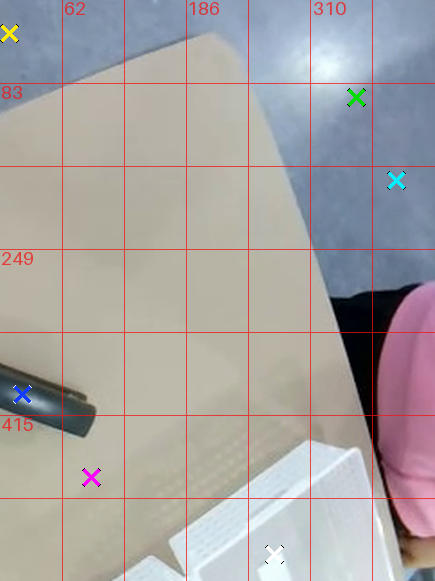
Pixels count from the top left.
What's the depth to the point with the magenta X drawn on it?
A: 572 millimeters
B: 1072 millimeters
A
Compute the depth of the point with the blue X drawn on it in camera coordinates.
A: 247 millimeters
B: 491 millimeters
B
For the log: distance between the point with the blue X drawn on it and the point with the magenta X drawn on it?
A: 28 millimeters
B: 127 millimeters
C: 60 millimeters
B
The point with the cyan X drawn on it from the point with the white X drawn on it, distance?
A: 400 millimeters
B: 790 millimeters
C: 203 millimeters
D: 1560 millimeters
D
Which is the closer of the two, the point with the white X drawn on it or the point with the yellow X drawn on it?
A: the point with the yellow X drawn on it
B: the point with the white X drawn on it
B
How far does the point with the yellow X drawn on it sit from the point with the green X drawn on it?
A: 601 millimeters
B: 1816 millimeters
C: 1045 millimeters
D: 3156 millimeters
C
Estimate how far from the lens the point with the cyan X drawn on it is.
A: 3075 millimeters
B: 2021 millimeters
B
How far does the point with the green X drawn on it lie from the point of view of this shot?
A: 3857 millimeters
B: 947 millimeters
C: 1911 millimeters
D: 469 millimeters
C
